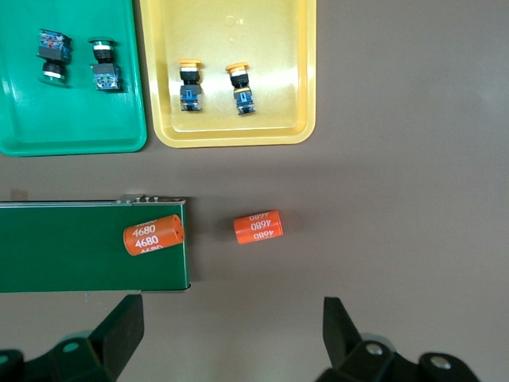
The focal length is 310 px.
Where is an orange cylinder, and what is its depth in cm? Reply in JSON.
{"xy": [163, 232], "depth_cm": 47.7}
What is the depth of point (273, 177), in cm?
54.9
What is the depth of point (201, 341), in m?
0.62
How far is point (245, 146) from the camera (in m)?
0.54
